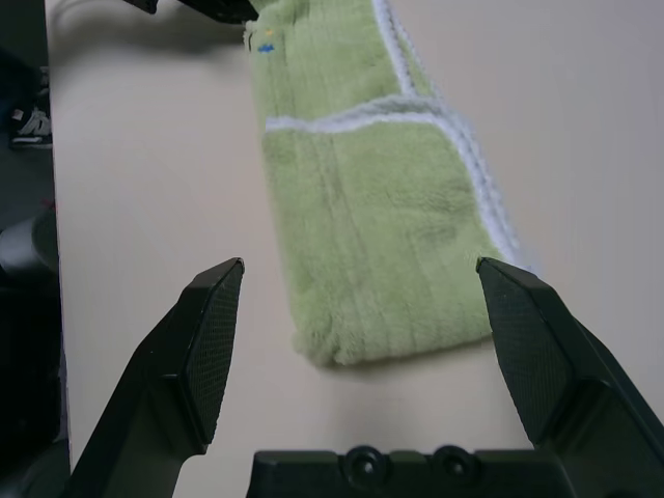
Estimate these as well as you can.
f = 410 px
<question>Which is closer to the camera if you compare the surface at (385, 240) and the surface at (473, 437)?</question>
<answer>the surface at (473, 437)</answer>
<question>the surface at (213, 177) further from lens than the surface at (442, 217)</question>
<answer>yes</answer>
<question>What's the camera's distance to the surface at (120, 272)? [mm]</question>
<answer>265 millimeters</answer>
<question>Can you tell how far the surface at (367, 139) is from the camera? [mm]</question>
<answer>262 millimeters</answer>
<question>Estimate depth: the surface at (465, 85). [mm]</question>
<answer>266 millimeters</answer>
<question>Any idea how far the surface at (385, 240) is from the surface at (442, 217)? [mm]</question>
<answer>35 millimeters</answer>
